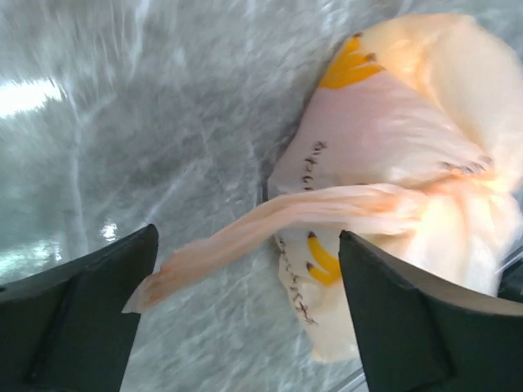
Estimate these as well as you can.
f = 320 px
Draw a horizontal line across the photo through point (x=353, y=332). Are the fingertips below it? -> No.
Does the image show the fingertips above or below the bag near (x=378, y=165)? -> In the image, the fingertips are below the bag near (x=378, y=165).
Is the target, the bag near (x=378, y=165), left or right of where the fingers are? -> Compared with the jaws, the bag near (x=378, y=165) is off to the right.
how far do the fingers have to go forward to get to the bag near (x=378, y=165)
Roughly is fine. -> Moving straight along its axis, the tool tip reaches the level of the bag near (x=378, y=165) after 5 centimeters.
